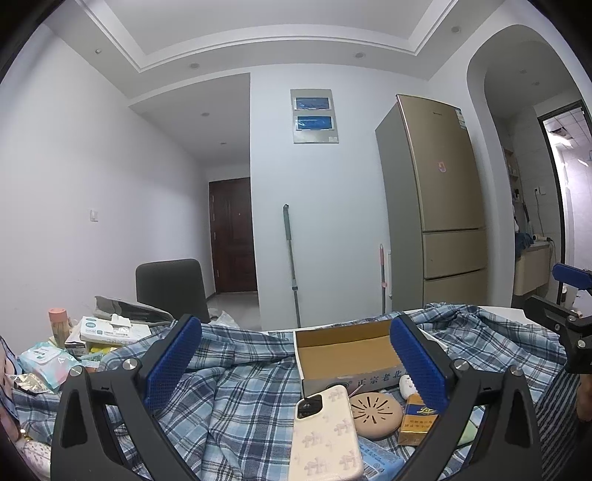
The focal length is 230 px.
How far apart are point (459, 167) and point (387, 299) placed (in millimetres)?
1048

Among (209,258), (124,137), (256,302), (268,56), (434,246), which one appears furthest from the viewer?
(209,258)

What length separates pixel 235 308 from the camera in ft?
10.856

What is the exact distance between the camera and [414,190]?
109.1cm

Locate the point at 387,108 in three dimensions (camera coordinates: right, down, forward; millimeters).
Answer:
(766, -1177, 1511)

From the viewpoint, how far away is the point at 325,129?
4.936 feet

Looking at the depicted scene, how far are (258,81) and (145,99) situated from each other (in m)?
1.146

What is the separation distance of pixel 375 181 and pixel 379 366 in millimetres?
1440

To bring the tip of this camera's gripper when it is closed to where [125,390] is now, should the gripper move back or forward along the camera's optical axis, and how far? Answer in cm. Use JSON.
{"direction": "back", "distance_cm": 8.1}

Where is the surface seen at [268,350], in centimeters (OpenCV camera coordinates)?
(-5.3, 19.6, 40.9)

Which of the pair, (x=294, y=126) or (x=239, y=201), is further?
(x=239, y=201)

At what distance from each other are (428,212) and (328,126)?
96.9cm

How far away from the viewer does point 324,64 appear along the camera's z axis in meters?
1.485

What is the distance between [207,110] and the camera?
2050 millimetres

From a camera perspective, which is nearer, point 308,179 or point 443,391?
point 443,391

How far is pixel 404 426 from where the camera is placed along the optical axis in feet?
0.534

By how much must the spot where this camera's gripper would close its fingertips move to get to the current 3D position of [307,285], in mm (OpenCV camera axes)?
(78, 204, 1400)

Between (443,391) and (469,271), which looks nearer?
(443,391)

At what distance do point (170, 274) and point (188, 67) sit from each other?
173.7 centimetres

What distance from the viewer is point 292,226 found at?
5.002 ft

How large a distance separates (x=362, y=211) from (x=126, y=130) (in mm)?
2306

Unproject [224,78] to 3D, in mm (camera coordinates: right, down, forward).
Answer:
(-628, -1510, 1519)

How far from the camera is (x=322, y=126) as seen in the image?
150.3cm

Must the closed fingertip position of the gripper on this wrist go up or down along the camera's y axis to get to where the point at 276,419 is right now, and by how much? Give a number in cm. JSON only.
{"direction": "down", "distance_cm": 18.4}

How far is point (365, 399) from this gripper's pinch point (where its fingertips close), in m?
0.215

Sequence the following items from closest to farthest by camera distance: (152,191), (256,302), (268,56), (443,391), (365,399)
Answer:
(443,391)
(365,399)
(268,56)
(152,191)
(256,302)

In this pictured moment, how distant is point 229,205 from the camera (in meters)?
4.134
